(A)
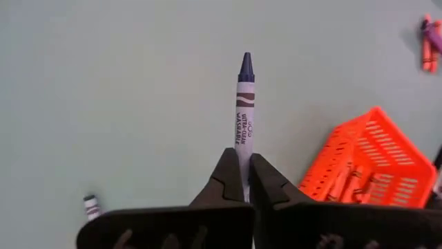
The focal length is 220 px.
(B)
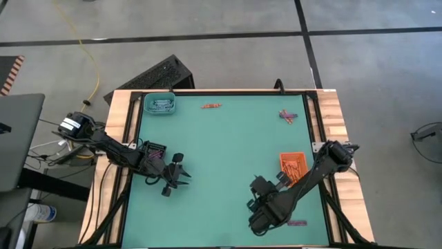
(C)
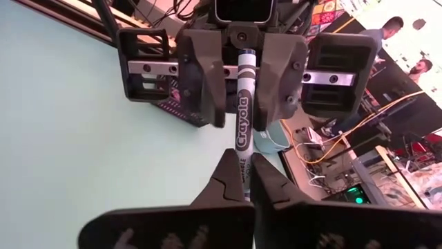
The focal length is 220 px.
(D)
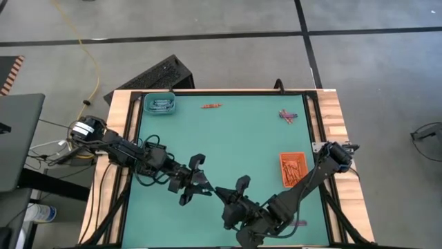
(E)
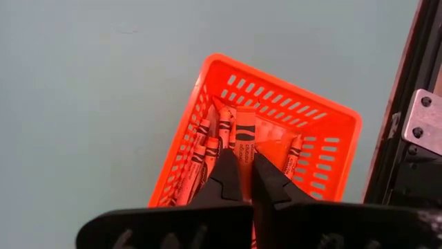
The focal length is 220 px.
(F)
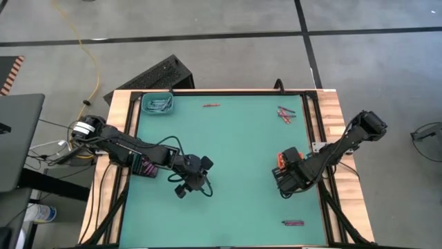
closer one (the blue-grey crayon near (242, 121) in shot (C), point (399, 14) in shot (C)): The blue-grey crayon near (242, 121) in shot (C)
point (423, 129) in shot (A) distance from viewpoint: 34 centimeters
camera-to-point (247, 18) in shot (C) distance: 20 centimeters
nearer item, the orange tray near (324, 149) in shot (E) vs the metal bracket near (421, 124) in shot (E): The orange tray
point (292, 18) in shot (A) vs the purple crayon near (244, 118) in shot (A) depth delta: 19 centimeters
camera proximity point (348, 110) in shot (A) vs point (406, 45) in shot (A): Point (348, 110) in shot (A)
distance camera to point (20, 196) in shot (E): 17 centimeters
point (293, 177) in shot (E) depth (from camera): 19 centimeters
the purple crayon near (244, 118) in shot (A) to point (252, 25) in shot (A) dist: 20 centimeters
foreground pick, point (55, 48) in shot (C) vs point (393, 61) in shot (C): Point (55, 48) in shot (C)
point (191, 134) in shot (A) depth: 23 centimeters
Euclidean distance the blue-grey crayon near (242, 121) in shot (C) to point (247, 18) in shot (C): 13 centimeters
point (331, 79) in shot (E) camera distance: 21 centimeters
